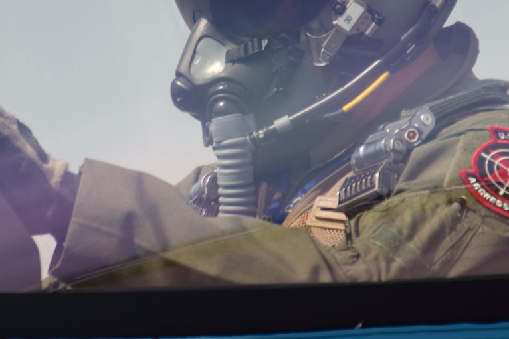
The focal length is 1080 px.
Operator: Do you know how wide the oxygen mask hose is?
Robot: 1.4 inches
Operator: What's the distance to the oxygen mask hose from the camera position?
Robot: 41.2 inches
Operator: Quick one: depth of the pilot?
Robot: 41.6 inches
